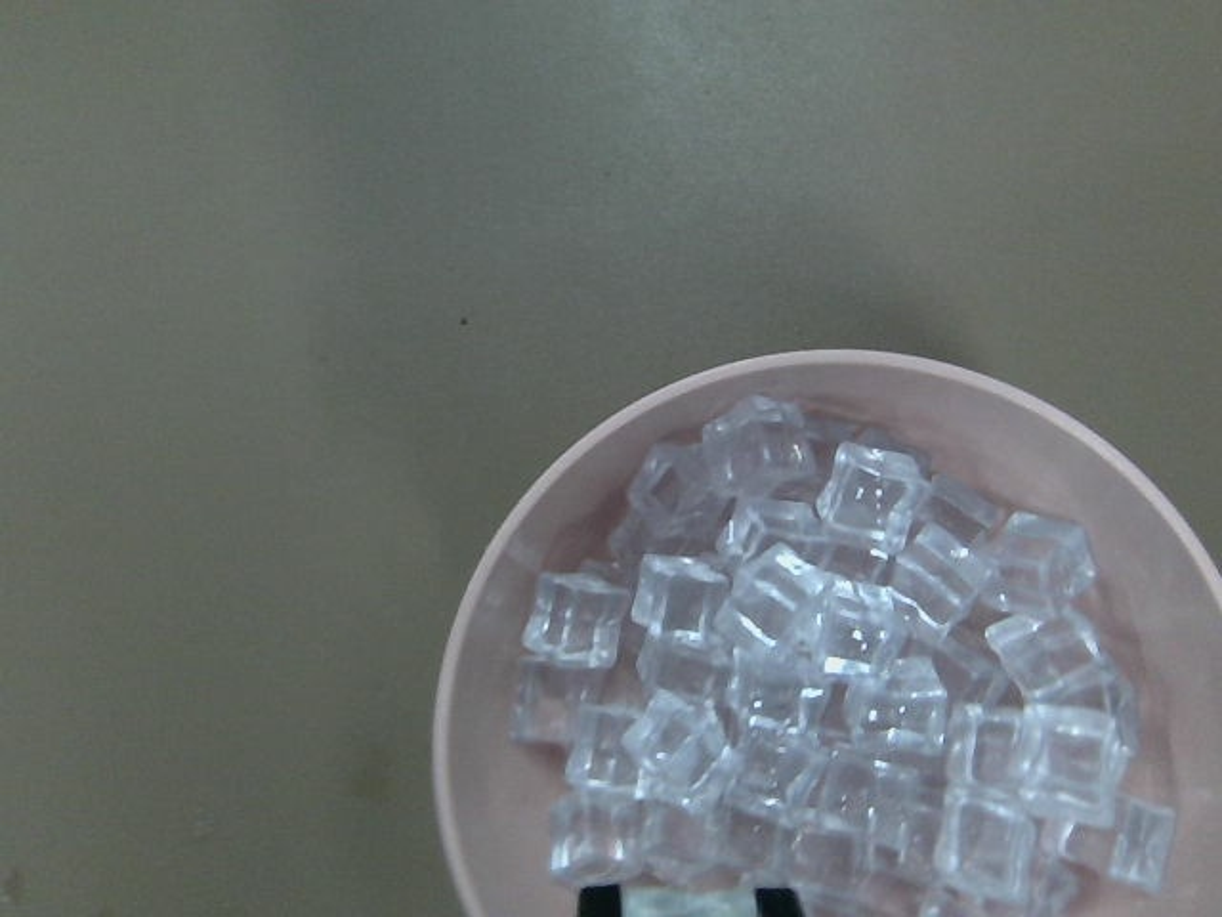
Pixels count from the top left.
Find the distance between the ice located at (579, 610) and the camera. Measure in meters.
It's 0.256 m away.
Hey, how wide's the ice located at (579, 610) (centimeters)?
I'd estimate 2.7 cm.
